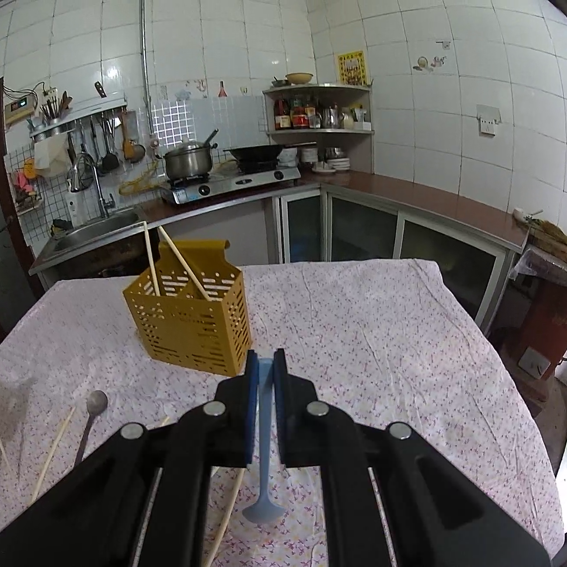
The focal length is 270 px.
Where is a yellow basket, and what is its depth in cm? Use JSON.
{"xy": [184, 329], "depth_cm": 34.0}
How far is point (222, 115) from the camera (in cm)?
151.4
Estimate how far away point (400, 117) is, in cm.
131.7
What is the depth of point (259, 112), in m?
1.632
